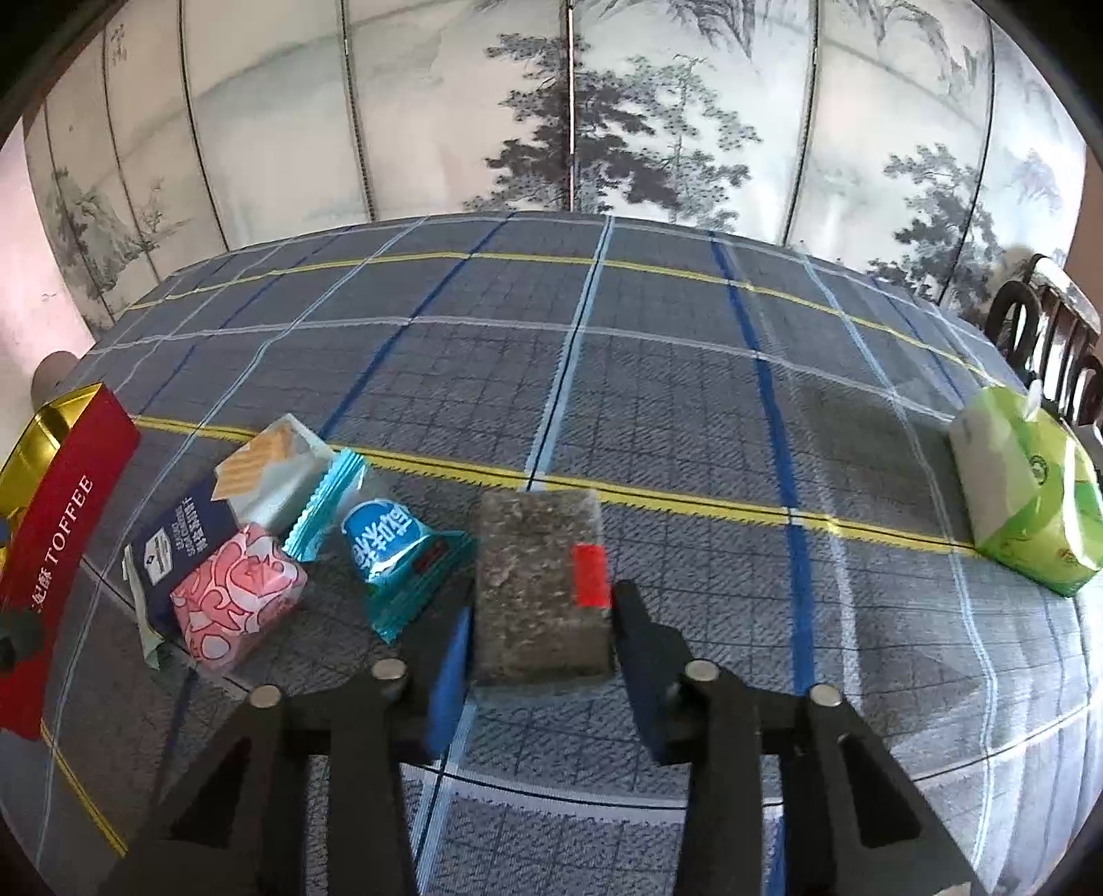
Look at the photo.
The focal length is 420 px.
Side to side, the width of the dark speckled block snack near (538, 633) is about 3 centimetres.
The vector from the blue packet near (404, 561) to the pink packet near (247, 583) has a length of 5 centimetres.
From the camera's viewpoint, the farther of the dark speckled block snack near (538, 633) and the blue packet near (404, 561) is the blue packet.
